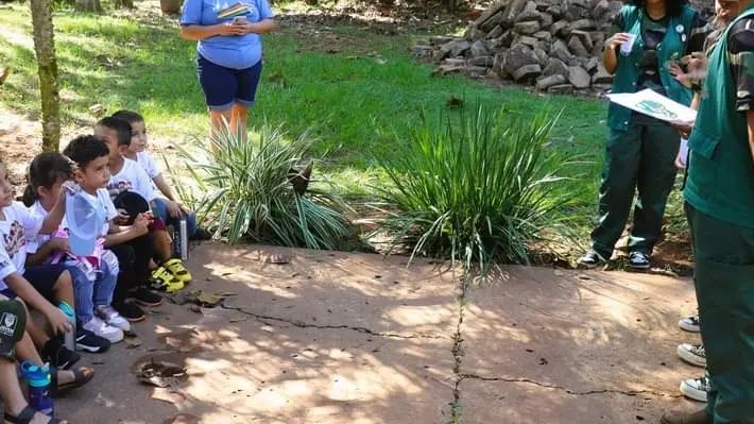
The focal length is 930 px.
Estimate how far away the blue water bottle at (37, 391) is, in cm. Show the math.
Endpoints: (45, 363), (49, 415)
Physical size ≈ 18.2 cm
Size in the image = √((49 - 45)² + (415 - 363)²) = 52 px
Depth = focal length · physical size / size in the image = 930 · 18.2 / 52 = 325.5 cm
